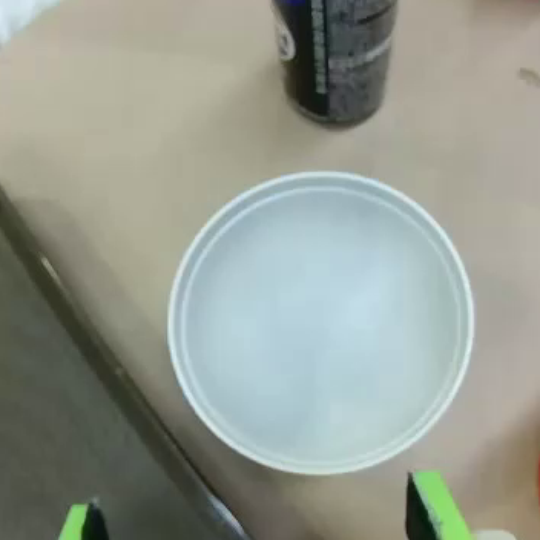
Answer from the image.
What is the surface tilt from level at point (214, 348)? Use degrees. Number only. 62
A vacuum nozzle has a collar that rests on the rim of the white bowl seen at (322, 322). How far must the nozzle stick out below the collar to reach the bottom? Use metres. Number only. 0.047
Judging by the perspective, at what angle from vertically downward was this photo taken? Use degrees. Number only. 15
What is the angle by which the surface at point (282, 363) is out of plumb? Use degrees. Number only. 88
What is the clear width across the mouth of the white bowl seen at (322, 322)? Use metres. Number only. 0.104
